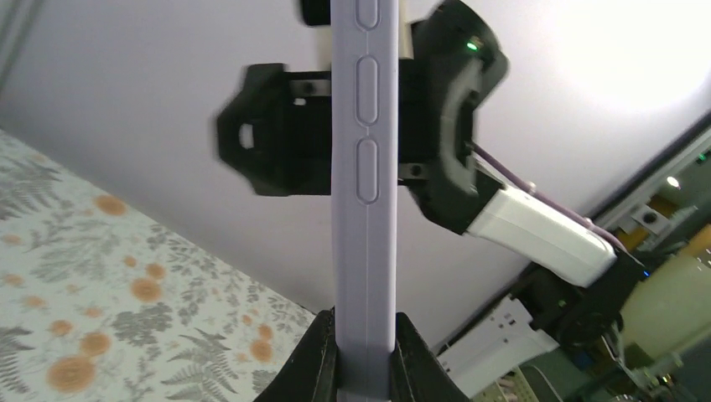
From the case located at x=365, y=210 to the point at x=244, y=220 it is 0.68 meters.
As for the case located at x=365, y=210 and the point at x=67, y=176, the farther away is the point at x=67, y=176.
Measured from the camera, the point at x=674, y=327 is 3.11 meters away.
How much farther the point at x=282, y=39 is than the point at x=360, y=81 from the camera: 0.53 meters.
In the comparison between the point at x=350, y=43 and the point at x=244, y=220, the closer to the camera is the point at x=350, y=43.
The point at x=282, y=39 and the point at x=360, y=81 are 0.59 meters apart.
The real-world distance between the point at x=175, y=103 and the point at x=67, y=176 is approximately 0.20 meters.
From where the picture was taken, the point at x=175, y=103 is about 0.62 meters away.
